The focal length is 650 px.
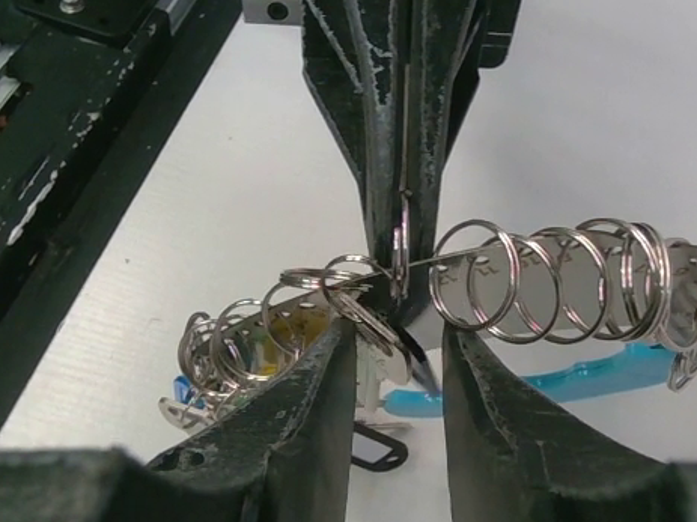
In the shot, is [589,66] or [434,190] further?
[589,66]

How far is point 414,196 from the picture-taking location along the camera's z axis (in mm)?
135

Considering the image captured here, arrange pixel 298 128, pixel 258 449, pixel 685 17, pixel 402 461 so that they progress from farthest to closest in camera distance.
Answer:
pixel 685 17
pixel 298 128
pixel 402 461
pixel 258 449

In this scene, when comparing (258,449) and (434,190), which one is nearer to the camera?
(258,449)

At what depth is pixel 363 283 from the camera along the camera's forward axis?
0.470 ft

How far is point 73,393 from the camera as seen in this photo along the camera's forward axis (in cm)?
30.4

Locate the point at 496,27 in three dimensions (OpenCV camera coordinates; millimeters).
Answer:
(42, -66, 181)

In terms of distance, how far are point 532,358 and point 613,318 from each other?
0.21 meters

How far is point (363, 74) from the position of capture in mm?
135

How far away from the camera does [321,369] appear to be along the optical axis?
4.32 inches

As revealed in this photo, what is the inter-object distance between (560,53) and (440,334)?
1.243 ft

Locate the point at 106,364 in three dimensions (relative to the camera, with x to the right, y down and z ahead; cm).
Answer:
(-11.2, 4.8, 31.2)

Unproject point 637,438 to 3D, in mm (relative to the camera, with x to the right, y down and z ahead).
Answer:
(149, 92, 322)

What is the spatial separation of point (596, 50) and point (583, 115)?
69 millimetres

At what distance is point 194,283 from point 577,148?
25.4 centimetres

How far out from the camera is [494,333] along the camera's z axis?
13.0 cm

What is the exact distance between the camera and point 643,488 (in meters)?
0.03

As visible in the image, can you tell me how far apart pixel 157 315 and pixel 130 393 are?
4.0cm

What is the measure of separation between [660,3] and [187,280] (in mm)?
427

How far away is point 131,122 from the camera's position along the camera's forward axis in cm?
39.7

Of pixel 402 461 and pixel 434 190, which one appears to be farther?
pixel 402 461

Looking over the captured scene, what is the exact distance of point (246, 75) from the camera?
40.6 centimetres

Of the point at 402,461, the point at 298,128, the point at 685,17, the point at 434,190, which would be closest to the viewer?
the point at 434,190
